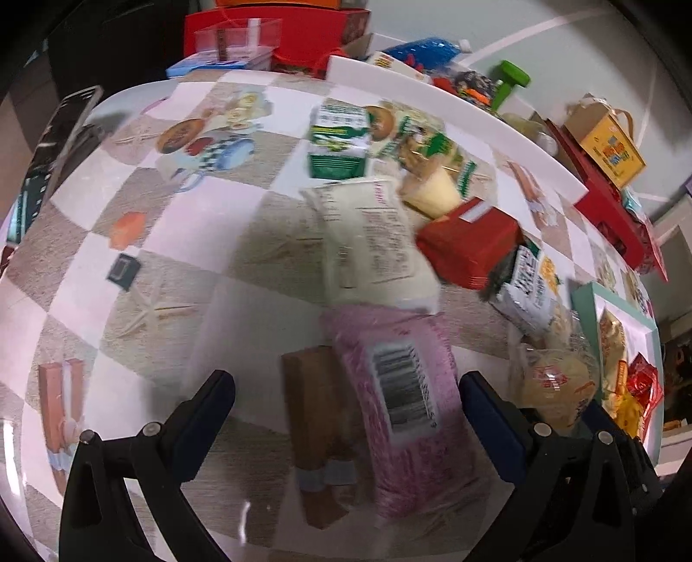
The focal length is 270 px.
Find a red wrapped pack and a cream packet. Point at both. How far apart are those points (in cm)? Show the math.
Red wrapped pack: at (472, 247), depth ~ 13.0 cm
Cream packet: at (372, 242), depth ~ 13.7 cm
Difference in the image plane ~ 5.4 cm
Depth difference = 13.7 - 13.0 = 0.7 cm
Total distance = sqrt(difference in the image plane**2 + depth difference**2) = sqrt(5.4**2 + 0.7**2) = 5.4 cm
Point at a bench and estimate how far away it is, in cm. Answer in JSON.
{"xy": [181, 259], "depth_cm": 12.7}
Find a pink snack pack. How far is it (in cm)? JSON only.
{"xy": [402, 406], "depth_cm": 9.1}
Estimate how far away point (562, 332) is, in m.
0.171
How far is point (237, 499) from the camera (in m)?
0.090
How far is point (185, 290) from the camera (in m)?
0.122
